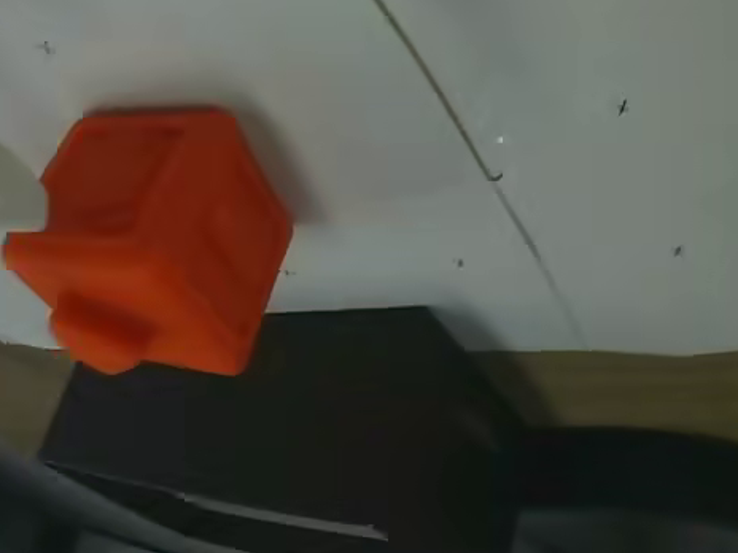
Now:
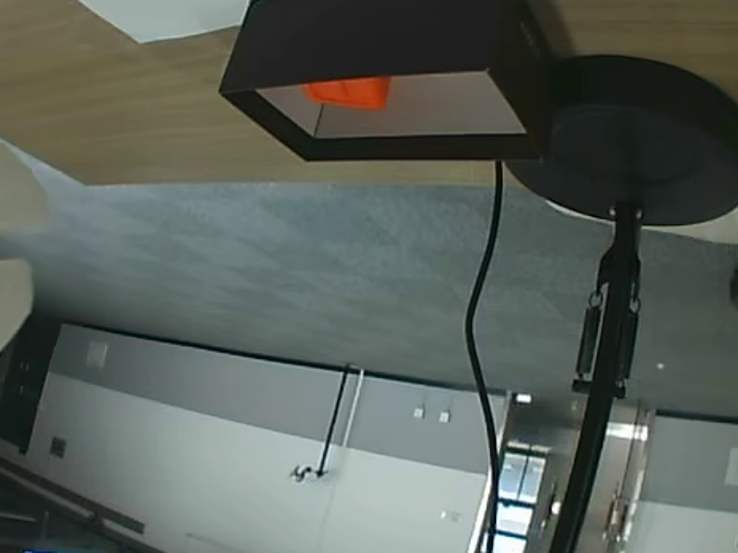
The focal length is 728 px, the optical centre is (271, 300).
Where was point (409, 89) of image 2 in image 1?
hidden
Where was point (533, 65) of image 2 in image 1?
[475, 476]
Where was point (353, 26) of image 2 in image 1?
[196, 409]
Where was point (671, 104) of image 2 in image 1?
[700, 501]
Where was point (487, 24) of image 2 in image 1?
[375, 446]
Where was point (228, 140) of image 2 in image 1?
hidden
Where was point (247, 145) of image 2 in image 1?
hidden
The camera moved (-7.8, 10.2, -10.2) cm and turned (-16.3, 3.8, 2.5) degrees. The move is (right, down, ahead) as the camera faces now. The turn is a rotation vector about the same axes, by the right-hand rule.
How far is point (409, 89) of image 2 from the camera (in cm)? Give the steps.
In image 1: hidden, so can't triangulate
Estimated depth ~ 40.1 cm
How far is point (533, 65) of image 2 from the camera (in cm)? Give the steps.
In image 1: (475, 476)
Lens distortion: too large to triangulate
Estimated depth ~ 31.6 cm
